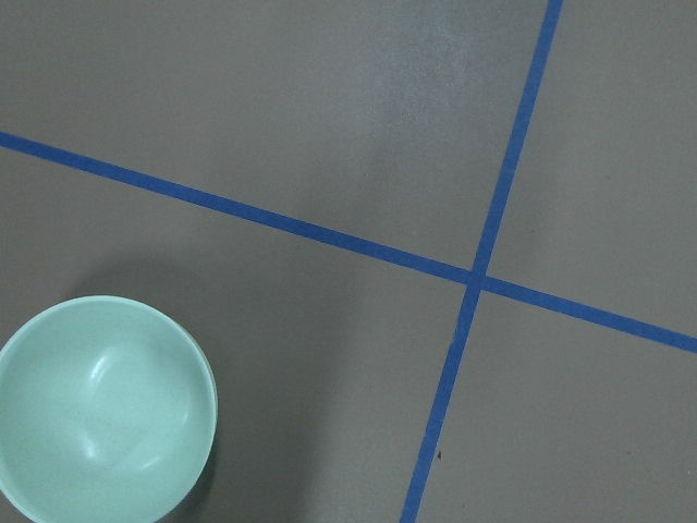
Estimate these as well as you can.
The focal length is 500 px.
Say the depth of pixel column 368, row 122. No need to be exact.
35 centimetres.

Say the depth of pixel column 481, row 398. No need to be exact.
33 centimetres.

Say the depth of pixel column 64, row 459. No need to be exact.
31 centimetres.

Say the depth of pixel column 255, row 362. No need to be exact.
34 centimetres.

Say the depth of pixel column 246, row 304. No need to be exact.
34 centimetres.

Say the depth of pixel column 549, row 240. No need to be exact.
34 centimetres.

